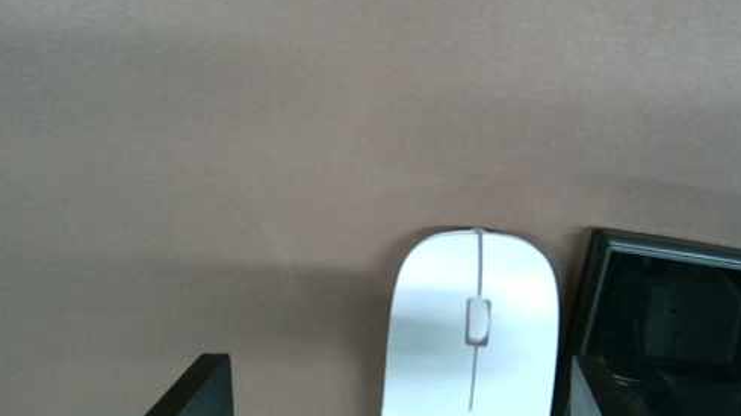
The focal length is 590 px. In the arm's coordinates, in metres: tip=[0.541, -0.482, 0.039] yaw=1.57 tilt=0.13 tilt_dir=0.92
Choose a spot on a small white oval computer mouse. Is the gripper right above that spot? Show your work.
Small white oval computer mouse: pixel (469, 391)
Spot straight below the gripper: (399, 351)
Error right in the image ≈ 0.023 m
Error up in the image ≈ -0.014 m
Image right, in the arm's axes = (cos(yaw), sin(yaw)) = (cos(1.57), sin(1.57)) = (0.001, 1.000)
Image up, in the arm's axes = (-sin(yaw), cos(yaw)) = (-1.000, 0.001)
Move = error right * image right + error up * image up = 0.023 * (0.001, 1.000) + (-0.014) * (-1.000, 0.001) = (0.014, 0.023) m
Target = tip + move = (0.541, -0.482) + (0.014, 0.023) = (0.555, -0.459) m
Length of the move = sqrt(0.014^2 + 0.023^2) = 0.027 m
Lined up (within 0.02 m)? 0.027 >= 0.02, so no
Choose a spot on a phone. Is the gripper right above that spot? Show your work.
Phone: pixel (682, 339)
Spot straight below the gripper: (399, 351)
Error right in the image ≈ 0.100 m
Error up in the image ≈ -0.006 m (as if seen from straight overhead; perspective puts the point's pixel above the landing spot)
Image right, in the arm's axes = (cos(yaw), sin(yaw)) = (cos(1.57), sin(1.57)) = (0.001, 1.000)
Image up, in the arm's axes = (-sin(yaw), cos(yaw)) = (-1.000, 0.001)
Move = error right * image right + error up * image up = 0.100 * (0.001, 1.000) + (-0.006) * (-1.000, 0.001) = (0.006, 0.100) m
Target = tip + move = (0.541, -0.482) + (0.006, 0.100) = (0.547, -0.382) m
Length of the move = sqrt(0.006^2 + 0.100^2) = 0.100 m
Lined up (within 0.02 m)? 0.100 >= 0.02, so no
